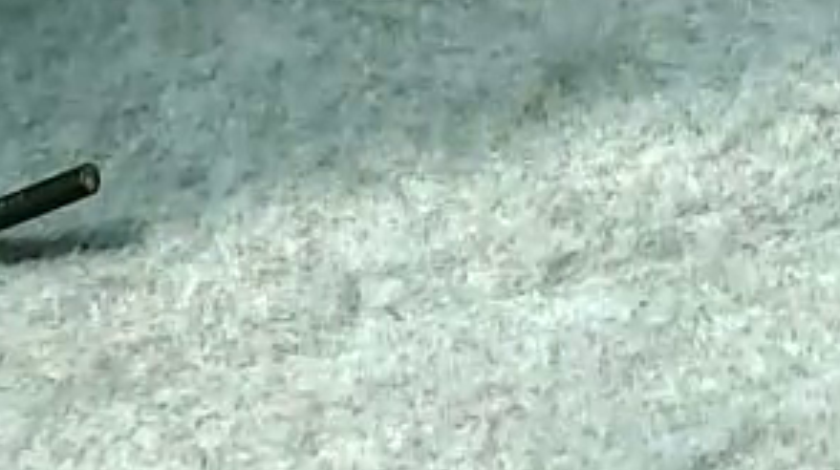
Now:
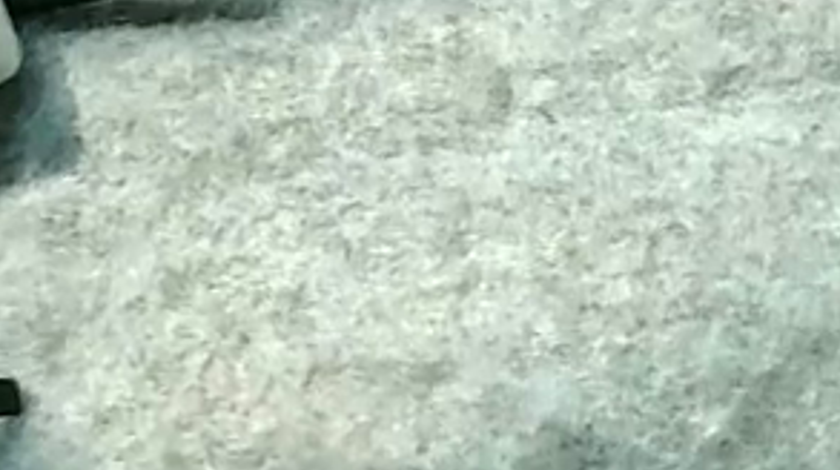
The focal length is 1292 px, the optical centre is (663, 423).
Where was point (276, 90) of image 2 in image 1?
[138, 312]
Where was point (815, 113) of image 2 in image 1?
[643, 289]
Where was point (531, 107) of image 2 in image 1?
[379, 307]
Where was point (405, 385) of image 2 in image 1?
out of view
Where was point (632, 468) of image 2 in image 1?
out of view
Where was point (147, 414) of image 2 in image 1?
out of view
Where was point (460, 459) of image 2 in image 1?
out of view
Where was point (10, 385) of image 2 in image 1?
out of view
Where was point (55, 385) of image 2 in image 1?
out of view
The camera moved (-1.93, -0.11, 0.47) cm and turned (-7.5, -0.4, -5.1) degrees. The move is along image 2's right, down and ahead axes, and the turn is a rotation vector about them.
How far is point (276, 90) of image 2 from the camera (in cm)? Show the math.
Same point in image 1: (138, 312)
Lens distortion: small
Without the rotation = (138, 312) rotated by (7.5, 0.4, 5.1) degrees = (157, 92)
Parallax in x = 157 - 276 = -119 px
Pixels from centre = 157 - 663 = -506 px
Depth = (focal length × move right - pixels from centre × move ahead) / parallax = (1292 × (-1.93) - (-506) × 0.47) / (-119) = (-2493.56 - (-237.82)) / (-119) = -2255.74 / (-119) = 19.0 cm
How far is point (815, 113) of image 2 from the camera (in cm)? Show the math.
Same point in image 1: (643, 289)
Lens distortion: small
Without the rotation = (643, 289) rotated by (7.5, 0.4, 5.1) degrees = (672, 114)
Parallax in x = 672 - 815 = -143 px
Pixels from centre = 672 - 663 = 9 px
Depth = (focal length × move right - pixels from centre × move ahead) / parallax = (1292 × (-1.93) - 9 × 0.47) / (-143) = (-2493.56 - 4.23) / (-143) = -2497.79 / (-143) = 17.5 cm
